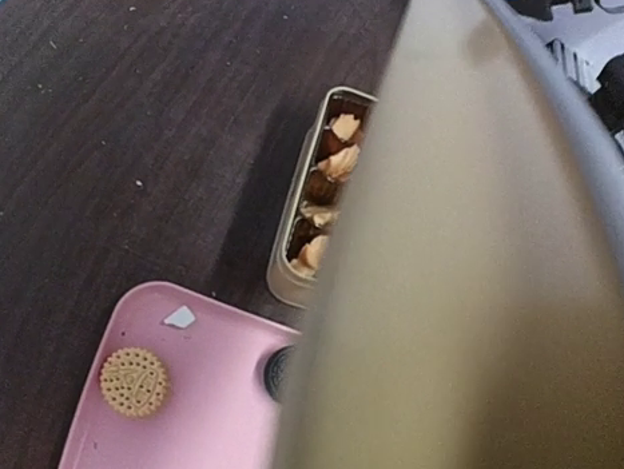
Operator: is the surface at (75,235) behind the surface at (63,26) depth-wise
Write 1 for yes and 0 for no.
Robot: 0
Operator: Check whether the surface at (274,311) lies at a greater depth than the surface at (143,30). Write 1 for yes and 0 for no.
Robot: 0
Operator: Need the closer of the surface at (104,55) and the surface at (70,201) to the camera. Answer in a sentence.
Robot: The surface at (70,201) is in front.
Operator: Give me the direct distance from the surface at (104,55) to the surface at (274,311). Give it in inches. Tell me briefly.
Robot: approx 11.9 inches
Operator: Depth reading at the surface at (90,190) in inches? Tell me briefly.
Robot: Approximately 13.3 inches.
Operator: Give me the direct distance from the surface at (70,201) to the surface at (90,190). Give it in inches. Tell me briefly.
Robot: Approximately 0.7 inches.
